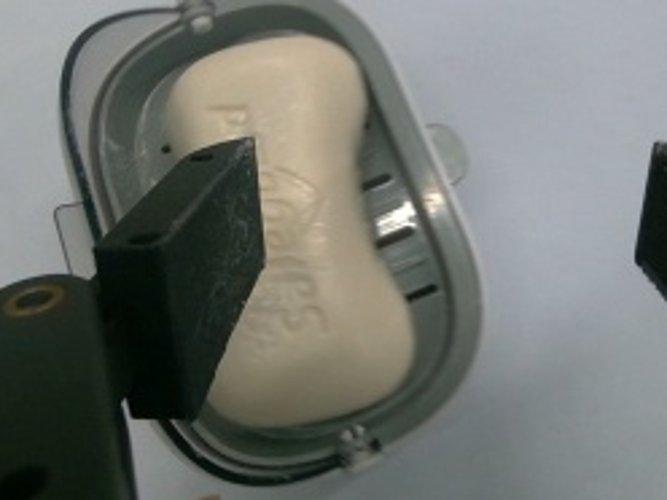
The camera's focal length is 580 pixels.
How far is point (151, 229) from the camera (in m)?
0.07
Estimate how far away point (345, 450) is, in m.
0.13
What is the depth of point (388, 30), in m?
0.21
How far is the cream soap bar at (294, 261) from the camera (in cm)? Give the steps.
Real size ≈ 9.0 cm
Opposite edges: (260, 42), (320, 419)
Size in the image = √((320 − 260)² + (419 − 42)²) = 382 px
Depth = focal length × real size ÷ size in the image = 580 × 9.0 ÷ 382 = 13.7 cm
